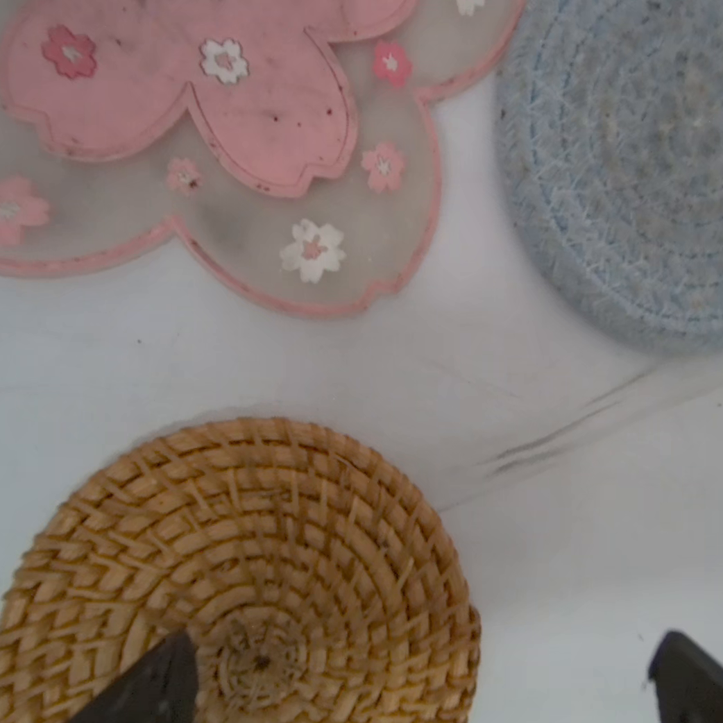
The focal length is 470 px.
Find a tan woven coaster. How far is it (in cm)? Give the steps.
Position in the image: (250, 533)
Edges: (0, 626), (479, 626)
Size in the image = 479 − 0 = 479 px
Real size ≈ 10.6 cm
Depth = focal length × real size ÷ size in the image = 470 × 10.6 ÷ 479 = 10.4 cm
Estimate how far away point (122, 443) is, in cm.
10.4
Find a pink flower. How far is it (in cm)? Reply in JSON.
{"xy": [1, 206], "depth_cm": 10.0}
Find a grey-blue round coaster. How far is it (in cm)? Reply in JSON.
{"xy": [667, 111], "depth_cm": 12.5}
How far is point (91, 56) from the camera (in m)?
0.103
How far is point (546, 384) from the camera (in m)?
0.125
